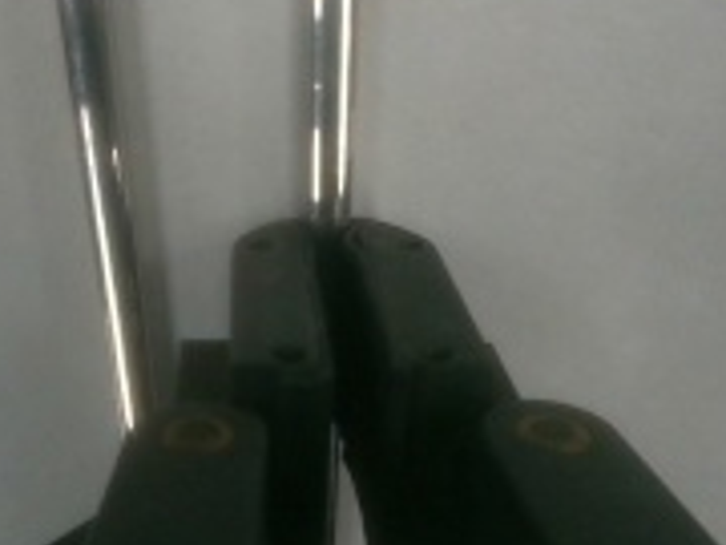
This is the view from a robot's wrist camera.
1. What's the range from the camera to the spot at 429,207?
~10.9 cm
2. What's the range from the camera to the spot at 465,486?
~7.3 cm
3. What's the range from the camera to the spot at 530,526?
~6.1 cm
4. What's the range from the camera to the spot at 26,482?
~11.0 cm
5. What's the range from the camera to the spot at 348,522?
~9.9 cm
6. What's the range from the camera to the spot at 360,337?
~8.2 cm
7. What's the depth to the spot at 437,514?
~7.6 cm
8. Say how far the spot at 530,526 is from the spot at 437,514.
~1.5 cm
